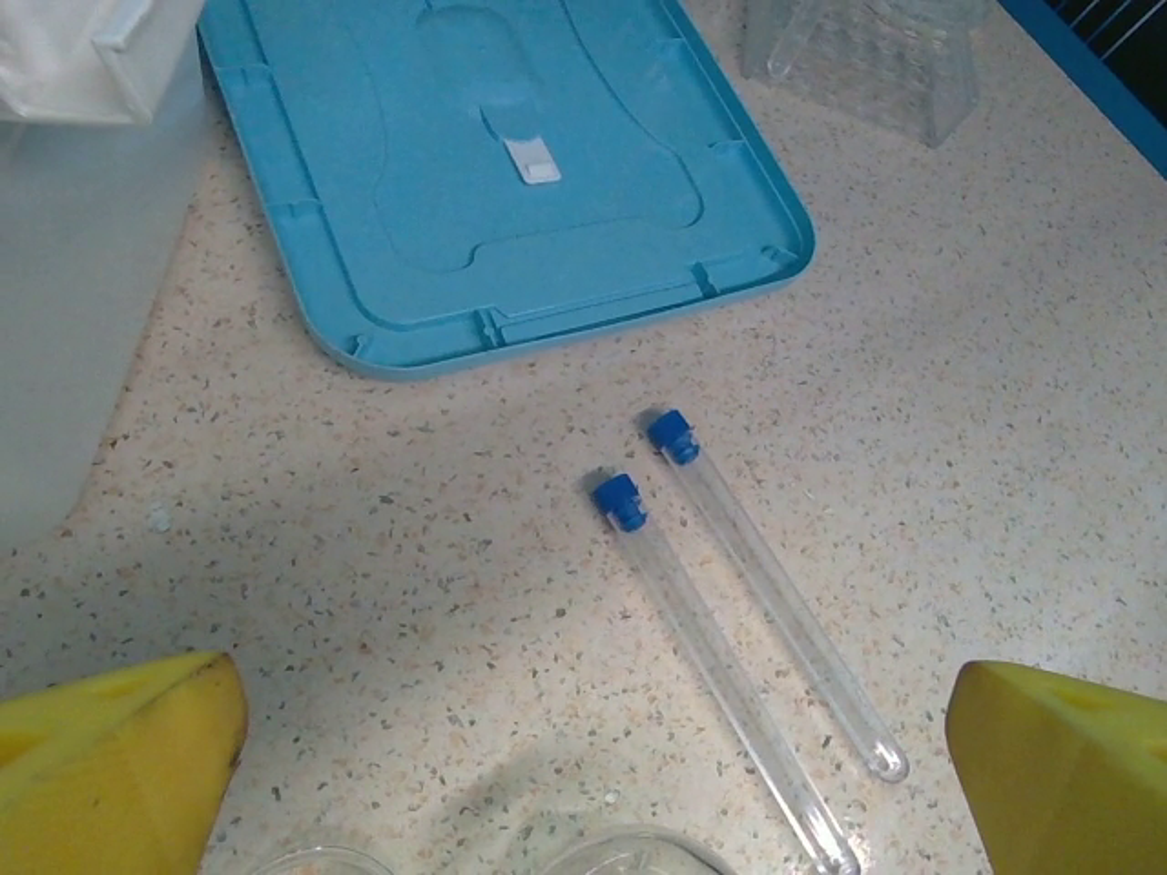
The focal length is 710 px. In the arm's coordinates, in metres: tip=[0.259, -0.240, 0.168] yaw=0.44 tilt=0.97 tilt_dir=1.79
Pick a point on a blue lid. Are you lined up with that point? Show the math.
Blue lid: pixel (493, 164)
Where the gripper would land if lowered vertically: (449, 750)
Gap right in the image ≈ -0.004 m
Gap up in the image ≈ 0.245 m
Image right, in the arm's axes = (cos(yaw), sin(yaw)) = (cos(0.44), sin(0.44)) = (0.905, 0.426)
Image up, in the arm's axes = (-sin(yaw), cos(yaw)) = (-0.426, 0.905)
Move = gap right × image right + gap up × image up = -0.004 × (0.905, 0.426) + 0.245 × (-0.426, 0.905) = (-0.108, 0.220) m
Goal = tip + move = (0.259, -0.240) + (-0.108, 0.220) = (0.151, -0.020) m
Length of the move = √((-0.108)² + 0.220²) = 0.245 m
Lined up (within 0.02 m)? 0.245 ≥ 0.02, so no
